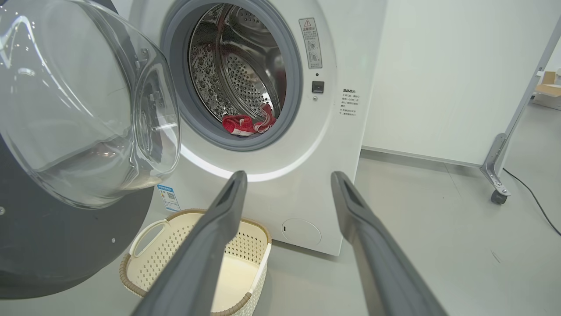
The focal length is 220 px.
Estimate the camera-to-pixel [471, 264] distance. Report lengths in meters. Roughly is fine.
0.57 metres

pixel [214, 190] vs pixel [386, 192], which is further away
pixel [386, 192]

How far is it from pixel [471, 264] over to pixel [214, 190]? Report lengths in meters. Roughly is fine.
0.72 metres

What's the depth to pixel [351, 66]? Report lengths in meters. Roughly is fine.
0.33 metres

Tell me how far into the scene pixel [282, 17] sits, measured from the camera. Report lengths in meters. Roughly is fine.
0.34 metres

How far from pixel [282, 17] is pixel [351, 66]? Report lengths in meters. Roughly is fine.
0.13 metres

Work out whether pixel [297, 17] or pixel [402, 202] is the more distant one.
pixel [402, 202]

